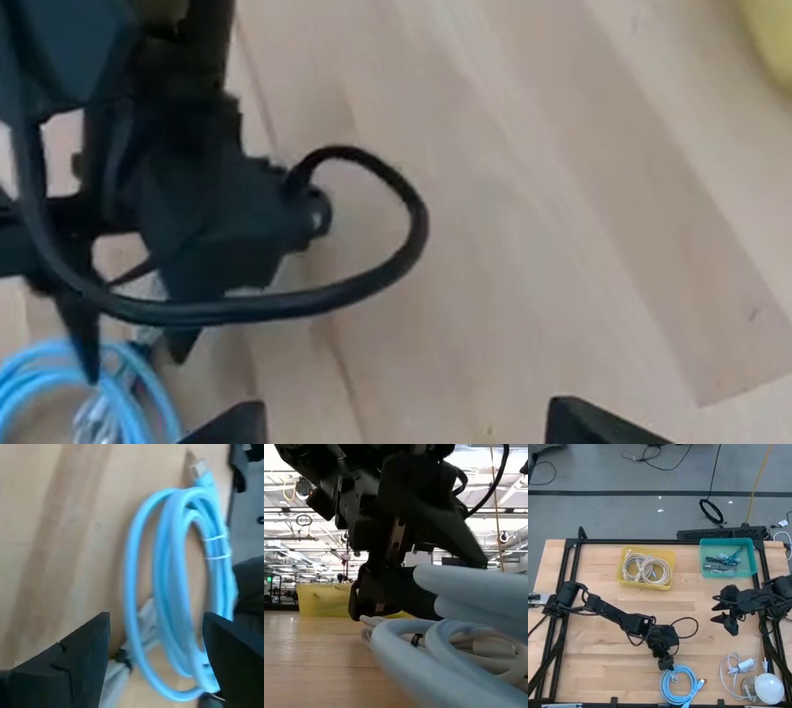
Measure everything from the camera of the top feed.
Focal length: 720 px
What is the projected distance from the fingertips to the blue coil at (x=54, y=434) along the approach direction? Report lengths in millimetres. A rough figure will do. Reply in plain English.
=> Estimated 273 mm.
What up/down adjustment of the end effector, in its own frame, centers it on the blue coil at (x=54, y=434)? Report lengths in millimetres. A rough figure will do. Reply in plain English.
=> Looks like 164 mm down.
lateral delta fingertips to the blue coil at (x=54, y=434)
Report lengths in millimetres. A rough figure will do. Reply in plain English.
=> Estimate: 176 mm left.
